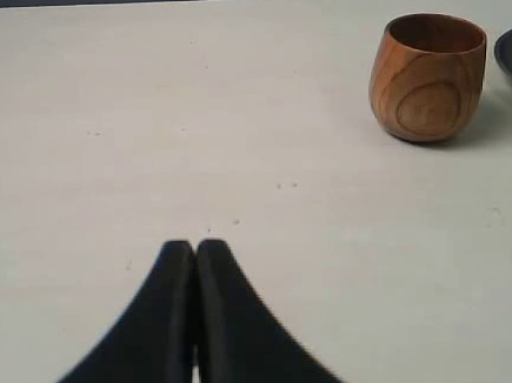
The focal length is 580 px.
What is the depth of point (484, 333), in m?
0.294
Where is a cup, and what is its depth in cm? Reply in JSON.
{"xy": [427, 78], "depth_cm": 38.7}
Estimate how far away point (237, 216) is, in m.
0.371
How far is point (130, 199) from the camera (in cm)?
38.9
